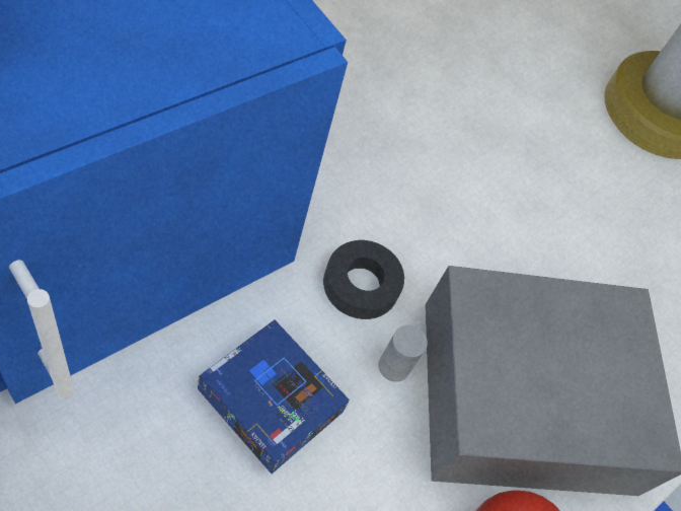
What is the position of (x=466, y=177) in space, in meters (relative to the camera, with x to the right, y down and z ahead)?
(0.123, -0.075, 0.773)

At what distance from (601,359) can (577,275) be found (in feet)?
0.459

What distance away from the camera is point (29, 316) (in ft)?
1.631

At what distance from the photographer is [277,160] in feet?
1.730

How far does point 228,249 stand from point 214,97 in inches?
6.53

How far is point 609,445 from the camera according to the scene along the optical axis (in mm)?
578

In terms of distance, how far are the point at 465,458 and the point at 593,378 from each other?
0.123 meters

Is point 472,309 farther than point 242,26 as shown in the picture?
Yes

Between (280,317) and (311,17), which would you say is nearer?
(311,17)

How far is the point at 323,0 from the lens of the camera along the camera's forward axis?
0.862m

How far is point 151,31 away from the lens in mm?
464

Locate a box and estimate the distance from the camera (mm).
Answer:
(272, 394), 594 mm

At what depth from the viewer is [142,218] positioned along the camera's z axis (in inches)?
19.07

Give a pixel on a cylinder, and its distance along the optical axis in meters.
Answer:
(402,353), 0.607 meters

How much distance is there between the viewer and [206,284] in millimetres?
615

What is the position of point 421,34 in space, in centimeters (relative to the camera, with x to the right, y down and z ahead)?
(8.7, -23.9, 86.3)

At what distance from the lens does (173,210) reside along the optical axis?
49.9 cm

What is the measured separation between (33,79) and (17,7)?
5.5 centimetres

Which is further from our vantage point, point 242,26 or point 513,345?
point 513,345
